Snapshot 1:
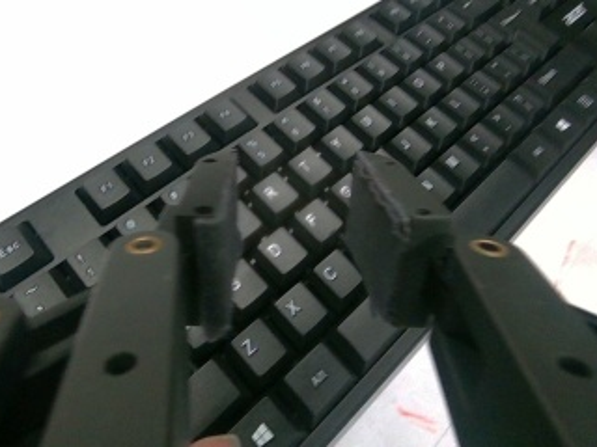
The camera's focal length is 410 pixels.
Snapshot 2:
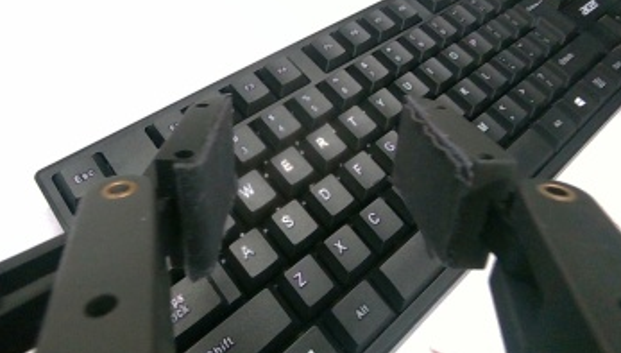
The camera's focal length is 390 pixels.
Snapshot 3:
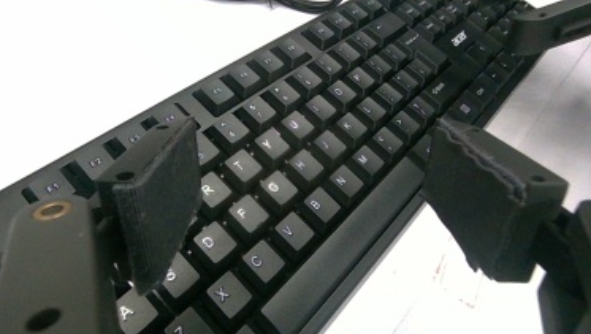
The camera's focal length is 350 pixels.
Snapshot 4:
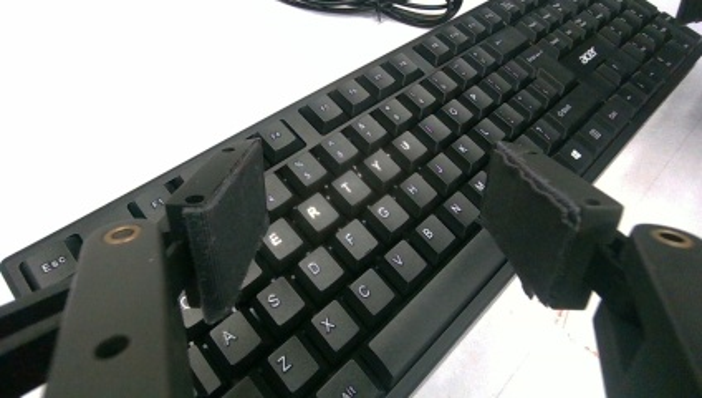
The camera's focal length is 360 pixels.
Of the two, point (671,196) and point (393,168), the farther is point (671,196).
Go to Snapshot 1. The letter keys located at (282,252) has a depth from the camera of 14 cm.
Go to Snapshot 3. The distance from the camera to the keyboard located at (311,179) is 16 cm.
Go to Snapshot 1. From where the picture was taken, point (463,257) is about 8 cm away.
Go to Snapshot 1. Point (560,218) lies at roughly 19 cm from the camera.
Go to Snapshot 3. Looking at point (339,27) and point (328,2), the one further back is point (328,2).
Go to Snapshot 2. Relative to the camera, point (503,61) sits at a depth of 21 cm.
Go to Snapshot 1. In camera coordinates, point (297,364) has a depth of 13 cm.
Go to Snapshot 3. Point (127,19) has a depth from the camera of 22 cm.
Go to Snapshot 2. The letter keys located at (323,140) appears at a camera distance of 16 cm.
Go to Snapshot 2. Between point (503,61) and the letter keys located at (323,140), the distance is 12 cm.
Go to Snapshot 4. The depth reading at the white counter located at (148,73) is 19 cm.
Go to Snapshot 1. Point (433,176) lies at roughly 17 cm from the camera.
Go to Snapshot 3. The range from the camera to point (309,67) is 20 cm.
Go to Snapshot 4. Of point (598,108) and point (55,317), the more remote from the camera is point (598,108).
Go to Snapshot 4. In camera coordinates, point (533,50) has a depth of 22 cm.
